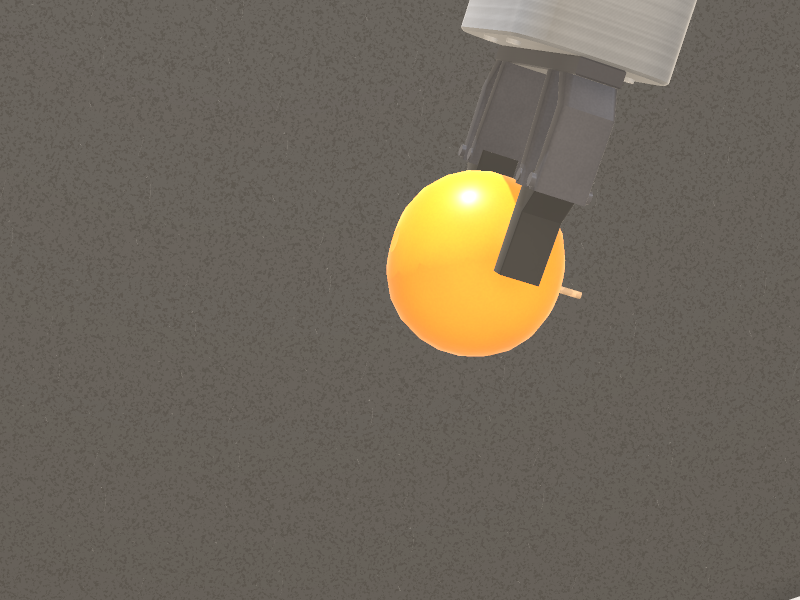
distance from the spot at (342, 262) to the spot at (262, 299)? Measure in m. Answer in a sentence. The spot at (342, 262) and the spot at (262, 299) are 0.14 meters apart.
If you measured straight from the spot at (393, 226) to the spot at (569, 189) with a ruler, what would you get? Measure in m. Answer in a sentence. The actual distance between the spot at (393, 226) and the spot at (569, 189) is close to 2.26 meters.
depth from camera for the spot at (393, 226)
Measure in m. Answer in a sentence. Along the camera's viewing axis, the spot at (393, 226) is 2.83 meters out.
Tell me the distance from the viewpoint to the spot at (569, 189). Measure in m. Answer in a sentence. From the lens, the spot at (569, 189) is about 0.58 meters away.
